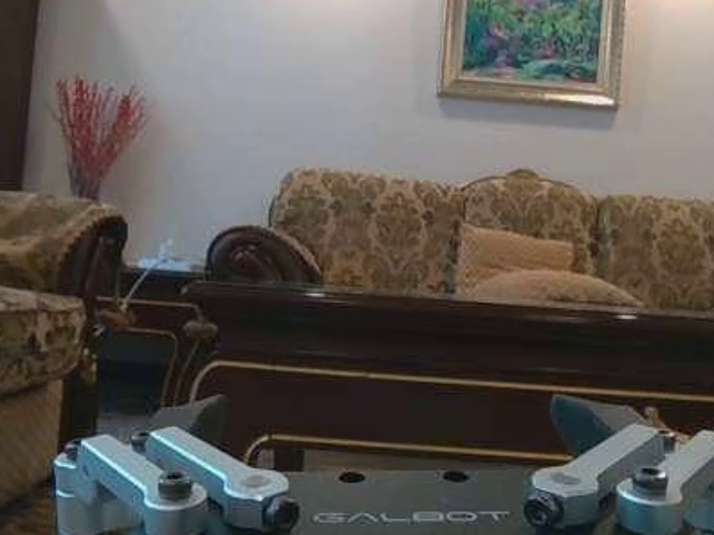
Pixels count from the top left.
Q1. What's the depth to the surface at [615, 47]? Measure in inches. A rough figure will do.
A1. Around 125 inches.

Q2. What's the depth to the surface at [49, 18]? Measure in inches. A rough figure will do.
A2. Around 125 inches.

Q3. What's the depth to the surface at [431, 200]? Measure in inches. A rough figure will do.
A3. Around 114 inches.

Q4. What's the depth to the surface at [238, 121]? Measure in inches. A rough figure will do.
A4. Around 125 inches.

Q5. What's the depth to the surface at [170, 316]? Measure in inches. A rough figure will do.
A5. Around 90 inches.

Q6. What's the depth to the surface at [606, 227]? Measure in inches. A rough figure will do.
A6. Around 114 inches.

